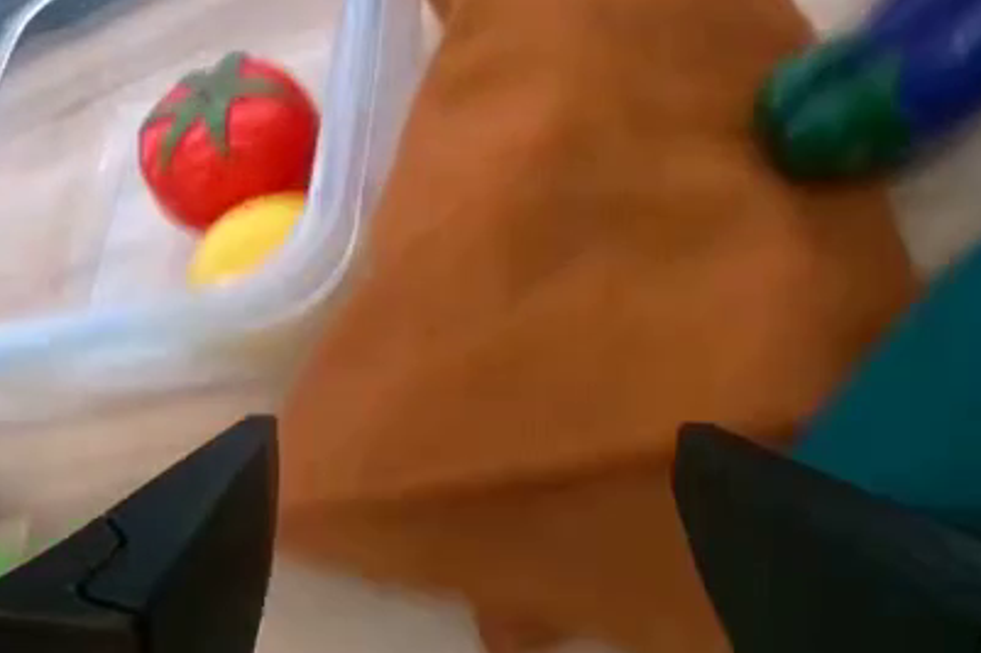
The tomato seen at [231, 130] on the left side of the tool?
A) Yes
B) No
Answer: A
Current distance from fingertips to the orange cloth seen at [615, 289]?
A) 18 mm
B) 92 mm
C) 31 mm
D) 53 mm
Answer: D
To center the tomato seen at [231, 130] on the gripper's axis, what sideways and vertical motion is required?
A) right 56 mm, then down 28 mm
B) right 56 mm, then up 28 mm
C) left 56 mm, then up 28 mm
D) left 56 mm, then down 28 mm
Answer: C
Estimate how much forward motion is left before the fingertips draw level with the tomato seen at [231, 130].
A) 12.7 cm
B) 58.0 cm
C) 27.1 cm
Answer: A
